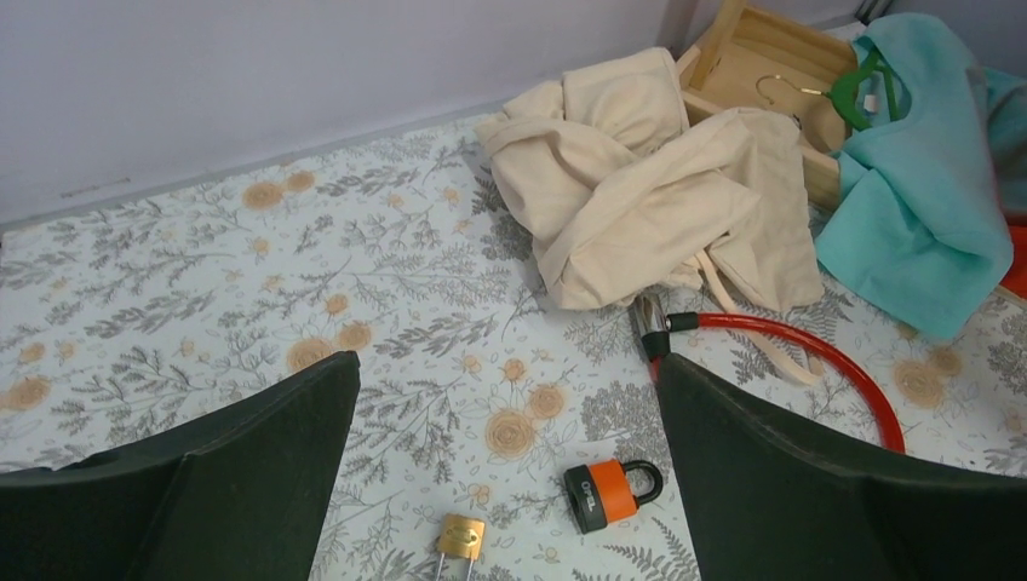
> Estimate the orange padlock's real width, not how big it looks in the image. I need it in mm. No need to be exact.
42 mm
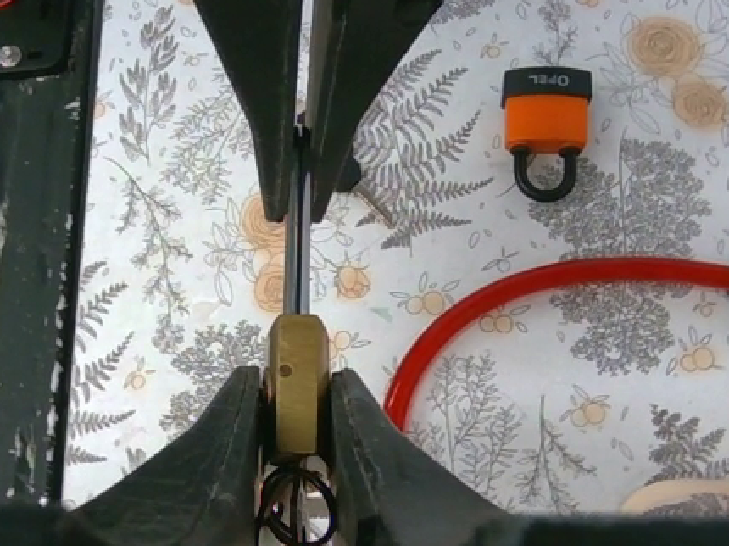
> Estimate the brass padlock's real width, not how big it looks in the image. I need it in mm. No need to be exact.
10 mm
